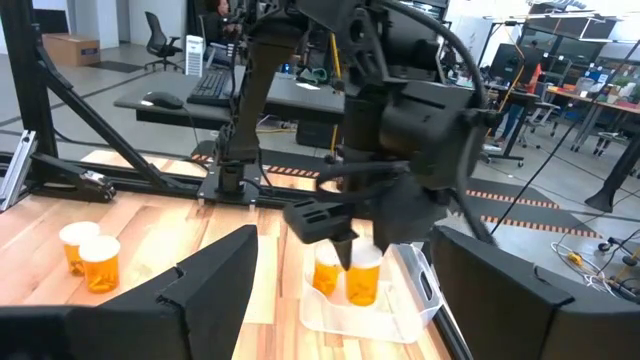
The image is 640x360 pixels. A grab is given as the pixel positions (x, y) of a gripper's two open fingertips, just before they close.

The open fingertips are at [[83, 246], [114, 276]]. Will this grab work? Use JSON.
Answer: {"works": false, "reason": "finger_hits_object"}

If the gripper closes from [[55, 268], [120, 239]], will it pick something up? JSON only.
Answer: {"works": true}

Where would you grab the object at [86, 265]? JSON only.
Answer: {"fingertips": [[56, 253], [127, 257]]}

